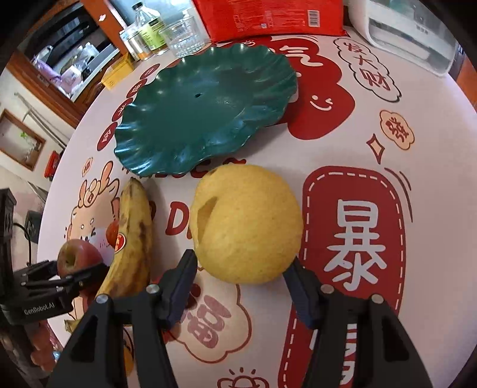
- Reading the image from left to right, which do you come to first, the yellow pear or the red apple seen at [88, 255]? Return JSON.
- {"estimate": "the red apple"}
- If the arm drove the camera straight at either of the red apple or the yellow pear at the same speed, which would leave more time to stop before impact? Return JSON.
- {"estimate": "the red apple"}
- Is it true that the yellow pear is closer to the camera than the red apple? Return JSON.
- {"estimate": "yes"}
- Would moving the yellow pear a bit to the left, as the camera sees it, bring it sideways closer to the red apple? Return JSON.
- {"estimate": "yes"}
